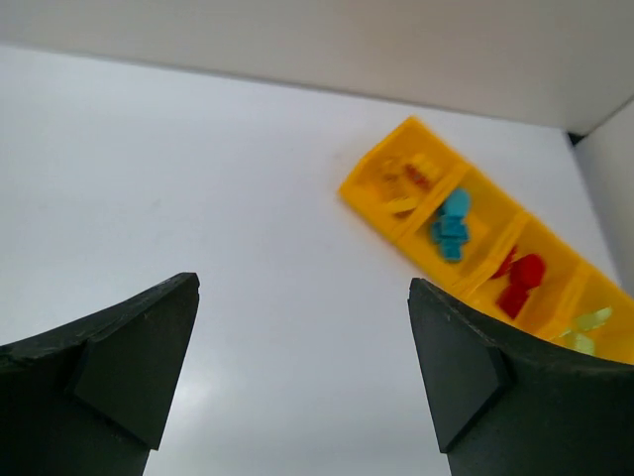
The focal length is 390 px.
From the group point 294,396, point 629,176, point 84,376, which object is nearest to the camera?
point 84,376

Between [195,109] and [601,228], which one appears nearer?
[195,109]

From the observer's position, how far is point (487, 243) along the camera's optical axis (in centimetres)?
62.0

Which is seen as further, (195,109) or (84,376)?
(195,109)

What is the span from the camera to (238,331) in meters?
0.513

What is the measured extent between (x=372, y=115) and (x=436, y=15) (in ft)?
0.633

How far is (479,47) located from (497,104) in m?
0.160

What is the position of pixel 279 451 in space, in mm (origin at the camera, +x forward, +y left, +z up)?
(467, 45, -254)

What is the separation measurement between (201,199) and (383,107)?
1.293 ft

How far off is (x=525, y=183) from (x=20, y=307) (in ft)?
2.736

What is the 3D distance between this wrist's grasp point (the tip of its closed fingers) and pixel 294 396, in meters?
0.392

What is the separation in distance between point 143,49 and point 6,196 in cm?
31.4

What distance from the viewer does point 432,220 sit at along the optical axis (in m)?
0.647

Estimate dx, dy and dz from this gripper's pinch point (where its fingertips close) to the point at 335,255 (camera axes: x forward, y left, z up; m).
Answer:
(0.443, -0.034, -0.004)

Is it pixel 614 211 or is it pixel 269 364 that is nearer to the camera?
pixel 269 364

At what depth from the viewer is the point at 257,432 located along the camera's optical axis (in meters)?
0.469

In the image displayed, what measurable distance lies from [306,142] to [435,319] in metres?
0.588

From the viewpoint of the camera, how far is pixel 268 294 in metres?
0.544

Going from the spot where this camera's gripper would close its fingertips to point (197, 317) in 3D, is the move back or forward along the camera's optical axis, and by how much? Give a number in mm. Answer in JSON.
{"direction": "forward", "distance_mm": 359}

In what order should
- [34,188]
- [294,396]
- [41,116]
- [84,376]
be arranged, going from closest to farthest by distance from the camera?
[84,376] < [294,396] < [34,188] < [41,116]

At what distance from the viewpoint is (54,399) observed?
71 mm

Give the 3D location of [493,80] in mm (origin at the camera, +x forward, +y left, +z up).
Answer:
(713, -327, 297)

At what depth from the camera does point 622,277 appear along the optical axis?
722 mm

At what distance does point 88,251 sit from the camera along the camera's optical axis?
511 mm

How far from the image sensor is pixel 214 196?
0.586 metres

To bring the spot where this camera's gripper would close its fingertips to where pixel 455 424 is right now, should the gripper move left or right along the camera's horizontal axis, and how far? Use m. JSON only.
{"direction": "right", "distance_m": 0.041}

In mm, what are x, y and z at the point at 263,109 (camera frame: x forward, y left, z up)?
(676, 94, 230)
